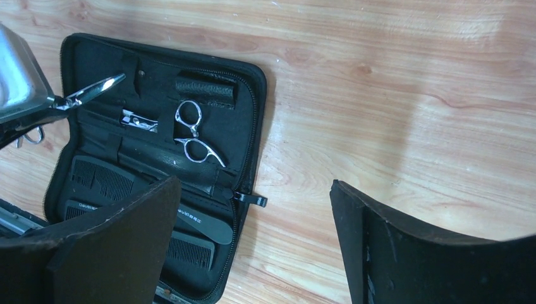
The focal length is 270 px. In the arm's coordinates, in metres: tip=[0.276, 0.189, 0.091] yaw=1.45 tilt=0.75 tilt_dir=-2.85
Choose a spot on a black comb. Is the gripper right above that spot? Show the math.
Black comb: at (190, 249)
Going straight down, the gripper lands at: (292, 154)
Gap right in the picture ≈ -0.087 m
Gap up in the picture ≈ -0.088 m
Picture right, in the arm's axes = (cos(yaw), sin(yaw)) = (cos(1.45), sin(1.45)) = (0.121, 0.993)
Picture up, in the arm's axes = (-sin(yaw), cos(yaw)) = (-0.993, 0.121)
Move = gap right × picture right + gap up × picture up = -0.087 × (0.121, 0.993) + (-0.088) × (-0.993, 0.121) = (0.077, -0.097) m
Goal = tip + move = (0.276, 0.189) + (0.077, -0.097) = (0.353, 0.092) m
Length of the move = √(0.077² + (-0.097)²) = 0.124 m
Lined up (within 0.02 m)? 0.124 ≥ 0.02, so no
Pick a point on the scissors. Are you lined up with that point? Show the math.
Scissors: at (192, 126)
Going straight down, the gripper lands at: (292, 154)
Gap right in the picture ≈ -0.085 m
Gap up in the picture ≈ 0.022 m
Picture right, in the arm's axes = (cos(yaw), sin(yaw)) = (cos(1.45), sin(1.45)) = (0.121, 0.993)
Picture up, in the arm's axes = (-sin(yaw), cos(yaw)) = (-0.993, 0.121)
Move = gap right × picture right + gap up × picture up = -0.085 × (0.121, 0.993) + 0.022 × (-0.993, 0.121) = (-0.032, -0.082) m
Goal = tip + move = (0.276, 0.189) + (-0.032, -0.082) = (0.244, 0.107) m
Length of the move = √((-0.032)² + (-0.082)²) = 0.088 m
Lined up (within 0.02 m)? 0.088 ≥ 0.02, so no
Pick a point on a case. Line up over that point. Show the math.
Case: at (117, 156)
Going straight down, the gripper lands at: (292, 154)
Gap right in the picture ≈ -0.185 m
Gap up in the picture ≈ -0.012 m
Picture right, in the arm's axes = (cos(yaw), sin(yaw)) = (cos(1.45), sin(1.45)) = (0.121, 0.993)
Picture up, in the arm's axes = (-sin(yaw), cos(yaw)) = (-0.993, 0.121)
Move = gap right × picture right + gap up × picture up = -0.185 × (0.121, 0.993) + (-0.012) × (-0.993, 0.121) = (-0.010, -0.185) m
Goal = tip + move = (0.276, 0.189) + (-0.010, -0.185) = (0.266, 0.004) m
Length of the move = √((-0.010)² + (-0.185)²) = 0.185 m
Already lined up (within 0.02 m)? 0.185 ≥ 0.02, so no
